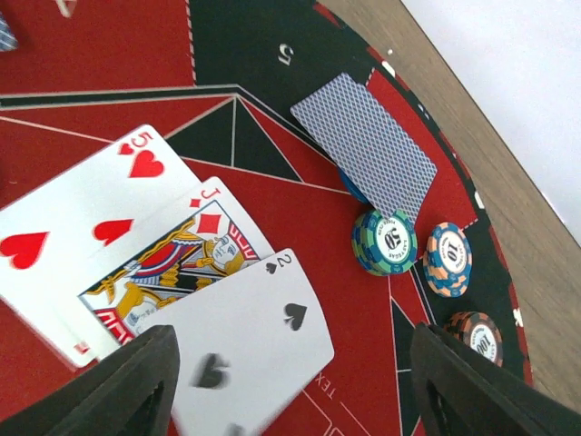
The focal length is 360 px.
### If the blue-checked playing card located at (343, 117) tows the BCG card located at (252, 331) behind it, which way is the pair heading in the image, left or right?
right

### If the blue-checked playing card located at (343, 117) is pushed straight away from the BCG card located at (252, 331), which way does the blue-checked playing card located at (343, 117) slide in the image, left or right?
right

